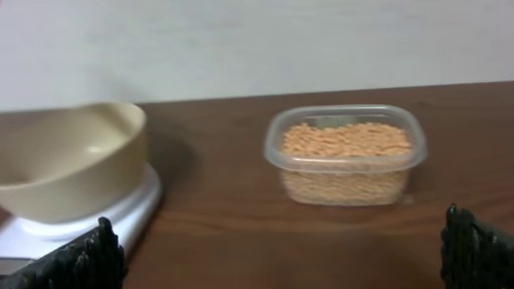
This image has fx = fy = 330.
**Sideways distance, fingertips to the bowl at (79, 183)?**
left 17.3 cm

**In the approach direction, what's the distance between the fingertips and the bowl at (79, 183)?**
16.9 cm

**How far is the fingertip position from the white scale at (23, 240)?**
35.3 cm

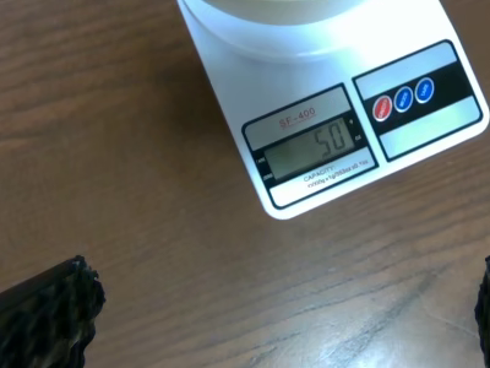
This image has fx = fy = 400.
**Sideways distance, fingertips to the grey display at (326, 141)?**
right 2.1 cm

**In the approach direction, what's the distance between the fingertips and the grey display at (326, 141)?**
14.8 cm

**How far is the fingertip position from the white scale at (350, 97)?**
16.5 cm

